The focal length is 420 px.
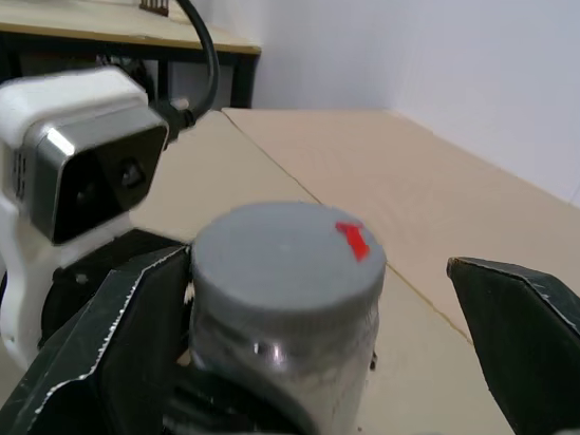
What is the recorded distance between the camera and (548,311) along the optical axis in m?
0.068

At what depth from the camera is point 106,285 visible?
73 millimetres

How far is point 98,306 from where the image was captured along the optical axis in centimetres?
6.8

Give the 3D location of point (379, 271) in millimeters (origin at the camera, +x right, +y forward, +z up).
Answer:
(21, 100, -13)

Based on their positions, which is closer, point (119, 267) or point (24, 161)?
point (119, 267)

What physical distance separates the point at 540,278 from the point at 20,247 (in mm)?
139

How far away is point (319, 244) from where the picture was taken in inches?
3.94

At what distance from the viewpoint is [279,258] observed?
9.5 cm

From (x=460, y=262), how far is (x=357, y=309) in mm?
28

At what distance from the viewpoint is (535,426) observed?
0.071 meters

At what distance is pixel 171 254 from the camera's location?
0.094 metres

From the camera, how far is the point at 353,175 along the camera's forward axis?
0.539 m

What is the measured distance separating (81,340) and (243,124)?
0.604 m

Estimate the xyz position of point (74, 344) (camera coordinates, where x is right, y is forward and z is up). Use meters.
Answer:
(-0.032, 0.061, -0.019)

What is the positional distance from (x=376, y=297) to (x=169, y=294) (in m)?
0.048

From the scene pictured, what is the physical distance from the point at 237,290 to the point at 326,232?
1.19 inches

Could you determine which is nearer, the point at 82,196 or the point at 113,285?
the point at 113,285

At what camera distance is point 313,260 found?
9.5 cm

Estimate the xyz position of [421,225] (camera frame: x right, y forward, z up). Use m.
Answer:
(0.143, 0.454, -0.009)

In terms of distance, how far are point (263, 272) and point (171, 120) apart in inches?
3.61

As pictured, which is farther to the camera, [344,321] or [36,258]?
[36,258]
